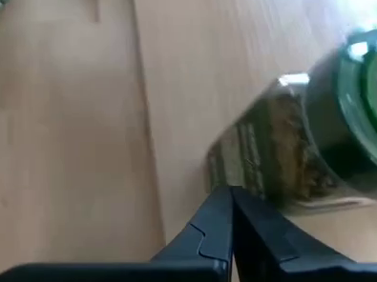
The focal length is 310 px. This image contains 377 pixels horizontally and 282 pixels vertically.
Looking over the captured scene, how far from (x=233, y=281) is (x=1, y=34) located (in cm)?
21.0

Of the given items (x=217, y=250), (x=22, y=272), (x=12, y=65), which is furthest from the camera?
(x=12, y=65)

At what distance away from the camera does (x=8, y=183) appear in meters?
0.182

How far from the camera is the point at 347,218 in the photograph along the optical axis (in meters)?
0.176

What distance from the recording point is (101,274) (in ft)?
0.114

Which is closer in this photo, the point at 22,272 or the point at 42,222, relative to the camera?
the point at 22,272

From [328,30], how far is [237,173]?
0.153 m

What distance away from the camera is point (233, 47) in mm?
196

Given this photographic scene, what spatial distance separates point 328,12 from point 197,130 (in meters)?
0.145

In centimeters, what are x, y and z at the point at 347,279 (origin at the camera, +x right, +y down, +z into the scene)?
(1.8, 1.6, 3.5)

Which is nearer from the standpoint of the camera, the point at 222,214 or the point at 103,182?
the point at 222,214

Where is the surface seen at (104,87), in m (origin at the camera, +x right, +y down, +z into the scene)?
(-0.057, -0.037, 0.214)

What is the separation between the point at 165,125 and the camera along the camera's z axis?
0.170 meters

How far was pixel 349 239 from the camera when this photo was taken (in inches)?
6.79

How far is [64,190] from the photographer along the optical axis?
187 millimetres

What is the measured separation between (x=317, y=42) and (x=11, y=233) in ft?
0.748

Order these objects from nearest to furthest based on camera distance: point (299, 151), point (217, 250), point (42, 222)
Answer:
1. point (217, 250)
2. point (299, 151)
3. point (42, 222)

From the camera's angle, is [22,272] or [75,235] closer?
[22,272]

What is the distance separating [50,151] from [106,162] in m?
0.033

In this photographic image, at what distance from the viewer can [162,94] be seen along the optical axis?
175mm

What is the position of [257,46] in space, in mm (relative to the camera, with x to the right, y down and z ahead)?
(45, -62, 200)

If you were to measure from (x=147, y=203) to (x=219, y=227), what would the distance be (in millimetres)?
130

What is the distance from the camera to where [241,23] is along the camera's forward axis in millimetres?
203
